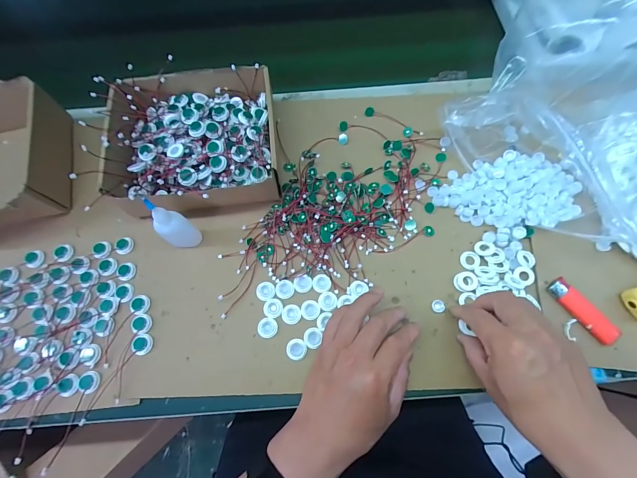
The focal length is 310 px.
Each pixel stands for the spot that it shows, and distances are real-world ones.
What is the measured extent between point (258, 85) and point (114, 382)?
410 mm

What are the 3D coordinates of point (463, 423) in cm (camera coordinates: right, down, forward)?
(21.5, 27.3, 46.7)

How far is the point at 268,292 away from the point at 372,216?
0.539 feet

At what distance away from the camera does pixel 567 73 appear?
1.476 ft

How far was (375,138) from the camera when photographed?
46.2 centimetres

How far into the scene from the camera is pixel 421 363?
35.6 cm

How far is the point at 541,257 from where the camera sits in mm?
392

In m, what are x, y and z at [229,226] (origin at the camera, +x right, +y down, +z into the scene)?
(-0.121, -0.017, 0.432)

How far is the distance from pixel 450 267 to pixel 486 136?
193mm

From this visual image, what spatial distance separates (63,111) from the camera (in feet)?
1.547

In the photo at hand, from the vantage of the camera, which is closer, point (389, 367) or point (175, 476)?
point (389, 367)

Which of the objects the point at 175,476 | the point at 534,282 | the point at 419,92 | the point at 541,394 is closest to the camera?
the point at 541,394

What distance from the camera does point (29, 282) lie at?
1.292ft

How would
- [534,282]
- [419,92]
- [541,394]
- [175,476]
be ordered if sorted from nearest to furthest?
[541,394] < [534,282] < [419,92] < [175,476]

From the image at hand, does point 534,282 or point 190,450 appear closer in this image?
point 534,282

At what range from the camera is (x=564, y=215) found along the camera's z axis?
388 mm

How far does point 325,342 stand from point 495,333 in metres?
0.163

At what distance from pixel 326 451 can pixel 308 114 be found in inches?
17.09

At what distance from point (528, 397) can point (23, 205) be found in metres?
0.587

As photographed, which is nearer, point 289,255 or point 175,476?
point 289,255

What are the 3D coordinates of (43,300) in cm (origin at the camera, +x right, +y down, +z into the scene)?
(-33.9, 7.6, 38.9)

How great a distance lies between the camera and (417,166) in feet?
1.444

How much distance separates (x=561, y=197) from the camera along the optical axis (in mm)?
396
